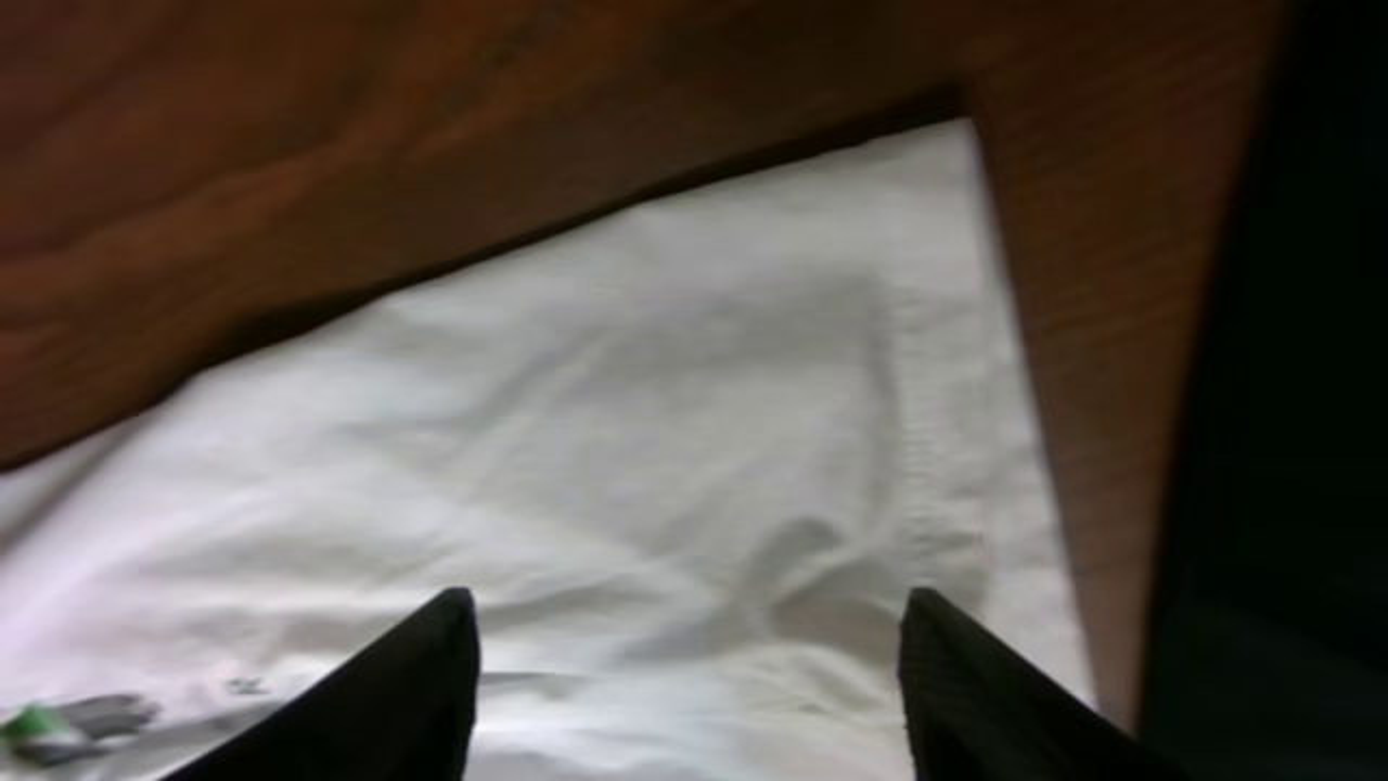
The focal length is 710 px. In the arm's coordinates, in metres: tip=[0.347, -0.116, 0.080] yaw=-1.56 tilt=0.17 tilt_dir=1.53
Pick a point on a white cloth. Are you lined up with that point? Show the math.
White cloth: pixel (673, 430)
Spot straight below the gripper: (750, 379)
Error right in the image ≈ -0.020 m
Error up in the image ≈ -0.018 m
Image right, in the arm's axes = (cos(yaw), sin(yaw)) = (cos(-1.56), sin(-1.56)) = (0.011, -1.000)
Image up, in the arm's axes = (-sin(yaw), cos(yaw)) = (1.000, 0.011)
Move = error right × image right + error up × image up = -0.020 × (0.011, -1.000) + (-0.018) × (1.000, 0.011) = (-0.018, 0.020) m
New position = tip + move = (0.347, -0.116) + (-0.018, 0.020) = (0.329, -0.096) m
Length of the move = √((-0.018)² + 0.020²) = 0.027 m
Lined up (within 0.02 m)? 0.027 ≥ 0.02, so no
